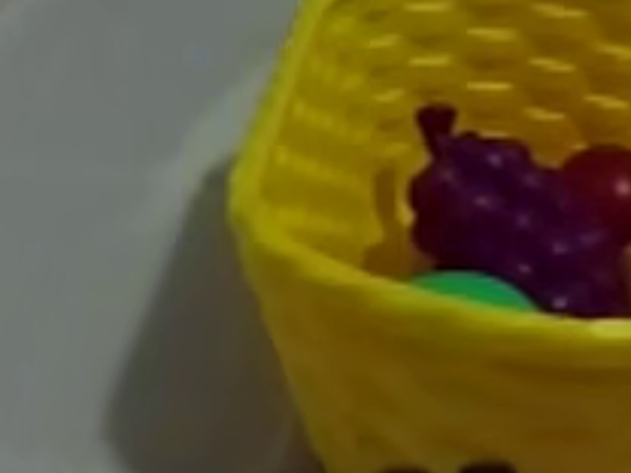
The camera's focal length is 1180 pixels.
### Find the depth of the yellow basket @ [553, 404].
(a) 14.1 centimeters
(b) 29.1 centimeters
b

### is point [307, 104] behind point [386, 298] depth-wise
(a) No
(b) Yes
b

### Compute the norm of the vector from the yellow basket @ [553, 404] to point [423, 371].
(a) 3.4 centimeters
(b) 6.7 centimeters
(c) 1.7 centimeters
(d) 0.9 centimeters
a

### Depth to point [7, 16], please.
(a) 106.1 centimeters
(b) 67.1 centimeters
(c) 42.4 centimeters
b

